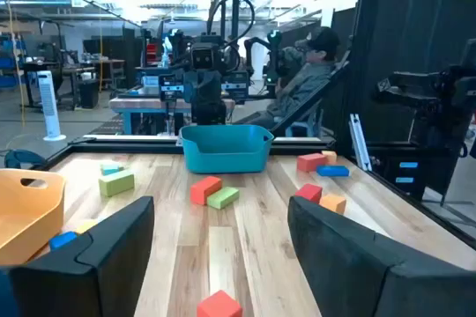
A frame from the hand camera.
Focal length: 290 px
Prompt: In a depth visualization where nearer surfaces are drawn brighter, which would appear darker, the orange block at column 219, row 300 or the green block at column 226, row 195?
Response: The green block.

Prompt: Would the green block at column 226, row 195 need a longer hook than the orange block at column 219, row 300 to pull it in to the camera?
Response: Yes.

